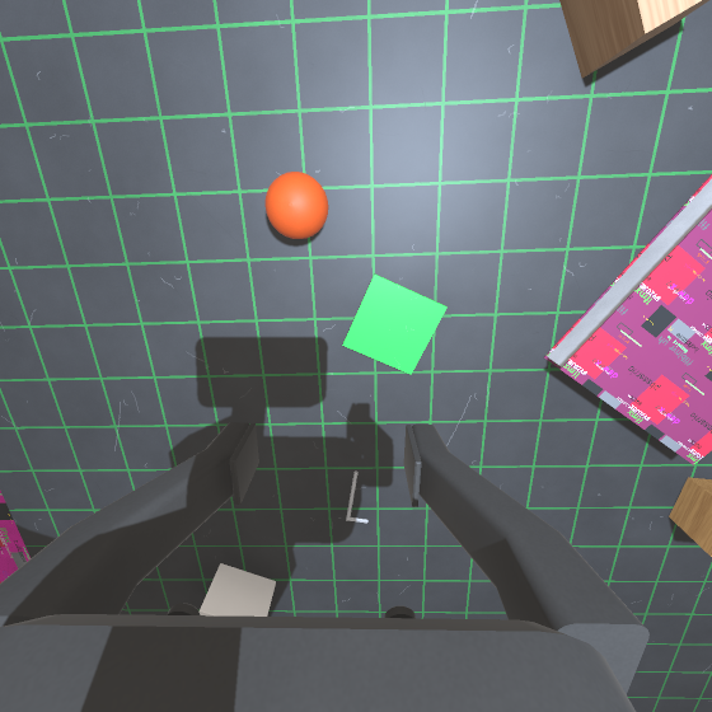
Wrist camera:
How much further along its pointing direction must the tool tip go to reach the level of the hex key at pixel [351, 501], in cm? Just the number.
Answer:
14.6
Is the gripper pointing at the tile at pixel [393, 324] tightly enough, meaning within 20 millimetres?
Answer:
No.
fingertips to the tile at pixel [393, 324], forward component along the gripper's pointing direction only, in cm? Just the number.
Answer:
14.2
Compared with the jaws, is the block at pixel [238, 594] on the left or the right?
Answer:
left
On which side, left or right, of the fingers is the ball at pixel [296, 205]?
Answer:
left
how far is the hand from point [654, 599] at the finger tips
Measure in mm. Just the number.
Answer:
435
